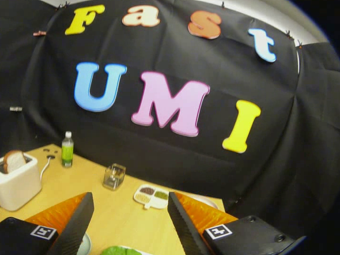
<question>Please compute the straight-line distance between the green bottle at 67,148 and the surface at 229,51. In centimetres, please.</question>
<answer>104.0 centimetres</answer>
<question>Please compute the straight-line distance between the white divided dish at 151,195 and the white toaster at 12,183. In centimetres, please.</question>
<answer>55.0 centimetres</answer>
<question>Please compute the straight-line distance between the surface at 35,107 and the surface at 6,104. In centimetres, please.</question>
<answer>26.3 centimetres</answer>
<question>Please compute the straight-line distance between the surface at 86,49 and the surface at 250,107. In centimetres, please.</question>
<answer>103.3 centimetres</answer>
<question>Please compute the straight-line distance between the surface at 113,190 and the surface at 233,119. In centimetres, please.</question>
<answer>70.7 centimetres</answer>
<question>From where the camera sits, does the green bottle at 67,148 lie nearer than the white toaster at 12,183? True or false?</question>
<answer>false</answer>
